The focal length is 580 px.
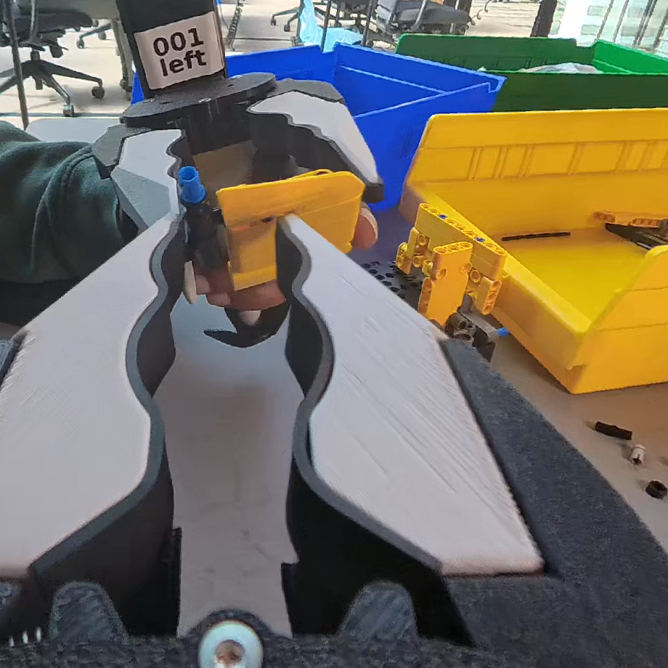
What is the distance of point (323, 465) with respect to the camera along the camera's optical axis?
0.08 meters

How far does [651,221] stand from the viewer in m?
0.54

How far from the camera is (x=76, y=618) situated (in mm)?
57

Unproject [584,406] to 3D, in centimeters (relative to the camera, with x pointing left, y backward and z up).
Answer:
(-13.2, -35.7, -3.7)

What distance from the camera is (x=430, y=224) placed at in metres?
0.37

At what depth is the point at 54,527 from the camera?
64 mm

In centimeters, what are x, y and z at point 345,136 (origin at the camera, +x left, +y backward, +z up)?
(-0.2, -17.7, 6.1)

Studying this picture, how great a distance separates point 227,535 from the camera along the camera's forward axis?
0.25 m

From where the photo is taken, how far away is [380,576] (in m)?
0.07

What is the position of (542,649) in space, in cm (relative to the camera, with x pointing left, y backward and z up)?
(-1.9, -6.3, -2.9)

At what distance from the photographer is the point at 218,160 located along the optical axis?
0.24m

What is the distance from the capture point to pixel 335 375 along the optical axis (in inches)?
3.53
